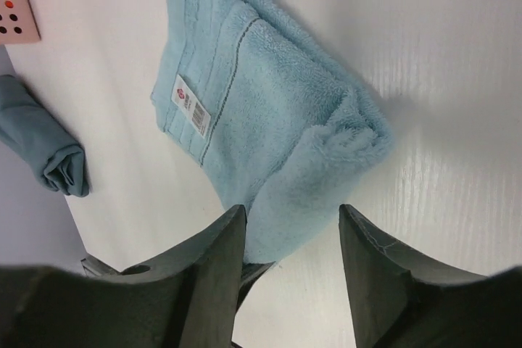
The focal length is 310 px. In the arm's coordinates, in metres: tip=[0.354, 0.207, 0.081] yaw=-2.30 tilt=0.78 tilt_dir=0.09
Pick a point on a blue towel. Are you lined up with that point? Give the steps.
Blue towel: pixel (282, 130)
Where the gripper would land if lowered vertically: (317, 193)
Gap right in the image ≈ -0.044 m
Gap up in the image ≈ 0.022 m
Image right, in the arm's axes = (cos(yaw), sin(yaw)) = (cos(-2.30), sin(-2.30)) = (-0.666, -0.746)
Image up, in the arm's axes = (-sin(yaw), cos(yaw)) = (0.746, -0.666)
Move = gap right · image right + gap up · image up = -0.044 · (-0.666, -0.746) + 0.022 · (0.746, -0.666) = (0.046, 0.018) m
New position = tip + move = (0.354, 0.207) + (0.046, 0.018) = (0.400, 0.225) m
Length of the move = √(0.046² + 0.018²) = 0.049 m
Lined up (within 0.02 m)? 0.049 ≥ 0.02, so no
